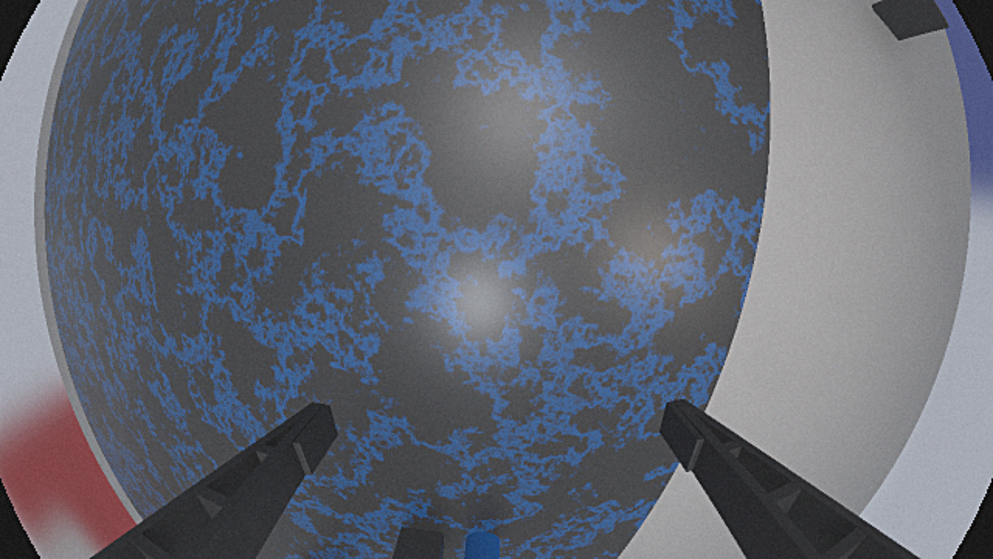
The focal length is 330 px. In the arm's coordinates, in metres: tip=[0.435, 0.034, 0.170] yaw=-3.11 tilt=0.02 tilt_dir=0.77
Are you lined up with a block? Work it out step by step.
Block: pixel (419, 544)
Spot straight below the gripper: (500, 313)
Gap right in the picture ≈ -0.077 m
Gap up in the picture ≈ -0.228 m
Picture right, in the arm's axes = (cos(yaw), sin(yaw)) = (cos(-3.11), sin(-3.11)) = (-1.000, -0.032)
Picture up, in the arm's axes = (-sin(yaw), cos(yaw)) = (0.032, -1.000)
Move = gap right × picture right + gap up × picture up = -0.077 × (-1.000, -0.032) + (-0.228) × (0.032, -1.000) = (0.070, 0.230) m
New position = tip + move = (0.435, 0.034) + (0.070, 0.230) = (0.505, 0.264) m
Length of the move = √(0.070² + 0.230²) = 0.240 m
Lined up (within 0.02 m)? 0.240 ≥ 0.02, so no
